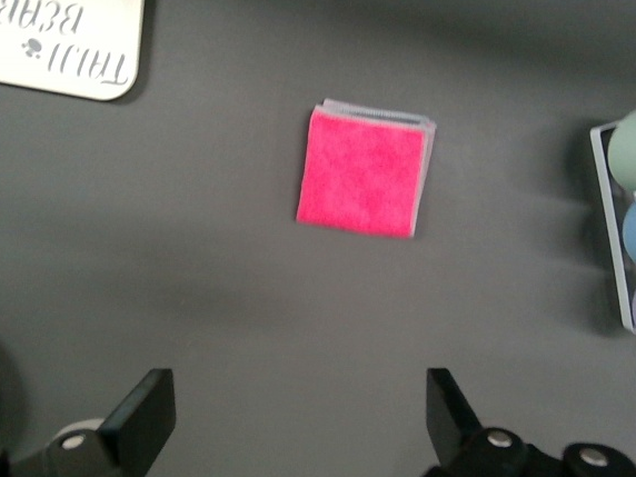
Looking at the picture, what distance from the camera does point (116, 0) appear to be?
409 millimetres

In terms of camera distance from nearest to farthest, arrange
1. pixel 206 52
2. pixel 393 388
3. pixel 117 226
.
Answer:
1. pixel 206 52
2. pixel 117 226
3. pixel 393 388

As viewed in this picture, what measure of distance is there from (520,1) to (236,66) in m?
0.282

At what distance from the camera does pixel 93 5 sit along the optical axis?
1.345 feet

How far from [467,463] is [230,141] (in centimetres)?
38.6

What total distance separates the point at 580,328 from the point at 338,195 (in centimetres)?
30.5

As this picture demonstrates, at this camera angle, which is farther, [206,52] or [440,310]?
[440,310]

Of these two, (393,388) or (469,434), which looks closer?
(469,434)

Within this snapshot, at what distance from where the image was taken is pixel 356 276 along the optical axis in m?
0.457

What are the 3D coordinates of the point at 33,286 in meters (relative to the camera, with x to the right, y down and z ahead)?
(-0.307, 0.052, 0.464)

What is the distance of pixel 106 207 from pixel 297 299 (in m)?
0.222

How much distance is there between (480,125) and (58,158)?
431 mm

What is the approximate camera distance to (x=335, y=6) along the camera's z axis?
408 mm

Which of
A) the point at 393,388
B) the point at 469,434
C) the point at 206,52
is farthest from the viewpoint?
the point at 393,388

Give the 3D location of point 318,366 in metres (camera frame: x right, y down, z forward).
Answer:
(0.001, 0.141, 0.476)

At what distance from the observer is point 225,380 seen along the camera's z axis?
0.481 m

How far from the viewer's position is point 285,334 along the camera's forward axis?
1.542 feet

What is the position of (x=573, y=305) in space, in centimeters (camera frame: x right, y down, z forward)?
(27.6, 7.2, 46.1)

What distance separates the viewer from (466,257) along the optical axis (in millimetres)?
452

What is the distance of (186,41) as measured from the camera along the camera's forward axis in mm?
416

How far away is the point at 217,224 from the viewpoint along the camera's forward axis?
17.66 inches

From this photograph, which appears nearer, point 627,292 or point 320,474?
point 627,292

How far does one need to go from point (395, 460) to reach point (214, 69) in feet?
1.542
